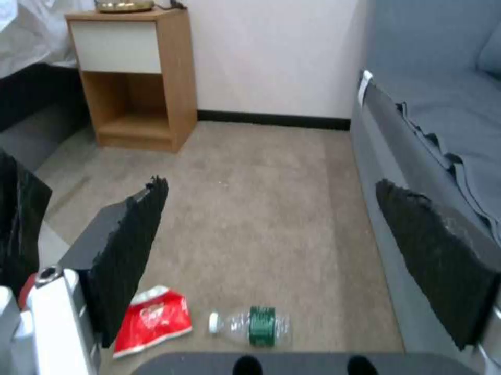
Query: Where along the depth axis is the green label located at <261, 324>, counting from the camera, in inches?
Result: 21.0
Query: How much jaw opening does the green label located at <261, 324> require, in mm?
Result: 54
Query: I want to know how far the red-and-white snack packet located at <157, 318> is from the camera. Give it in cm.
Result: 56.6
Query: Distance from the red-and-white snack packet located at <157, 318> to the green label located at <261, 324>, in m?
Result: 0.235
